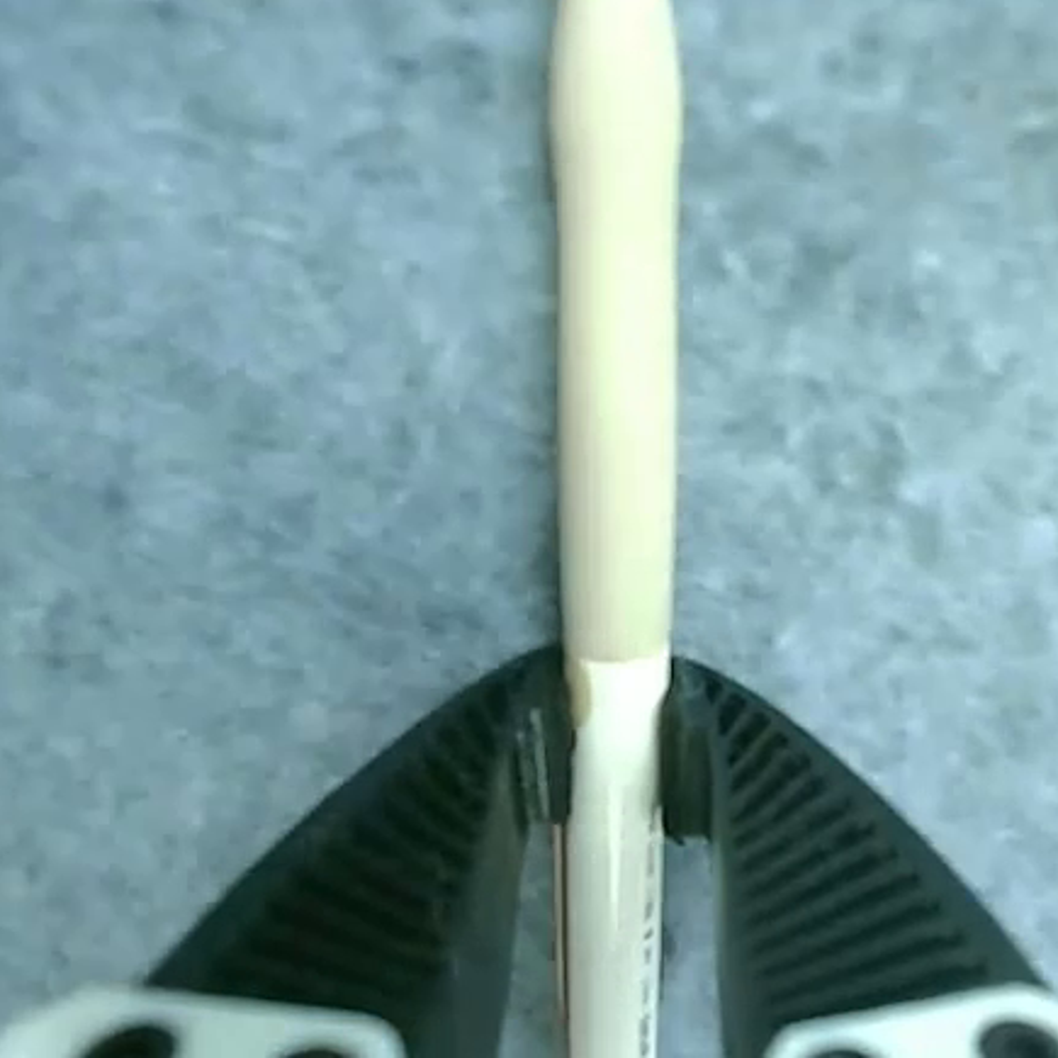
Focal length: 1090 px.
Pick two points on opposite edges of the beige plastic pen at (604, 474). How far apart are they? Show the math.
True size ≈ 1.1 cm
Opposite edges: (560, 474), (674, 474)
Size in pixels = 674 - 560 = 114 px
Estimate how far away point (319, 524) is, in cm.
11.3
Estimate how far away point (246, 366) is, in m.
0.11
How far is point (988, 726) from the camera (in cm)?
11.8
